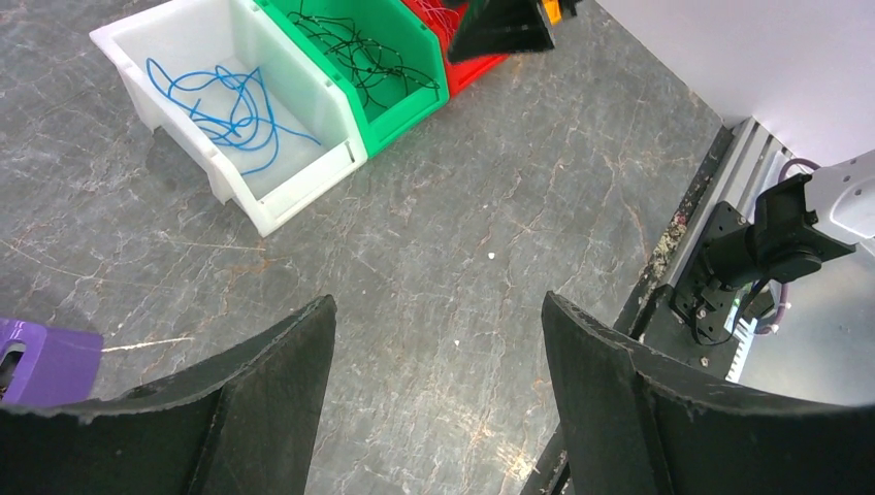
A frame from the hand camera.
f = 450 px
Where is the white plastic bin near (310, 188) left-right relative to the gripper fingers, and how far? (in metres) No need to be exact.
left: 0.11 m
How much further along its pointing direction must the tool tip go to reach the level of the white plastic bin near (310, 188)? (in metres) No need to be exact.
approximately 0.20 m
